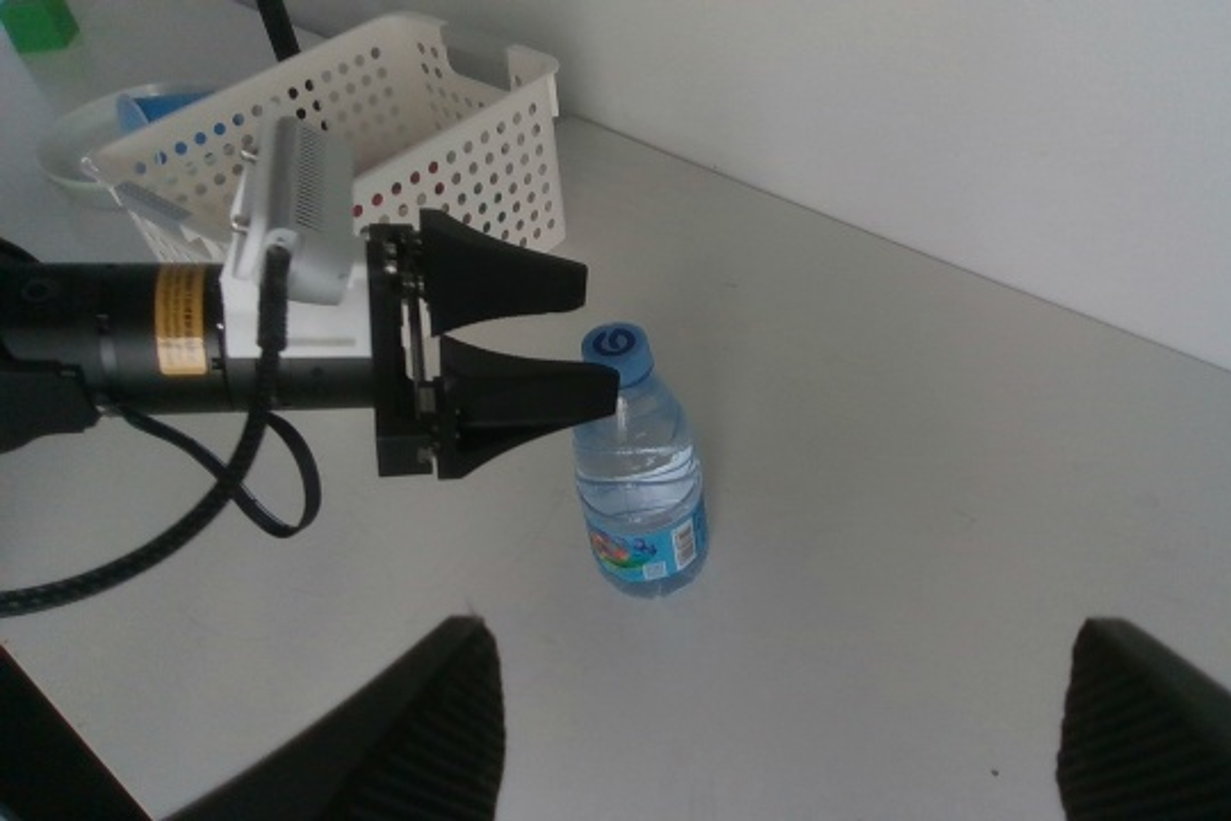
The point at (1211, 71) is 19.3 cm above the work surface.
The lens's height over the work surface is 47.6 cm.
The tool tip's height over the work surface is 37.0 cm.
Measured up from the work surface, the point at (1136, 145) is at 13.6 cm.
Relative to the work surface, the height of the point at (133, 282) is 26.6 cm.
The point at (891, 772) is 0.0 cm above the work surface.
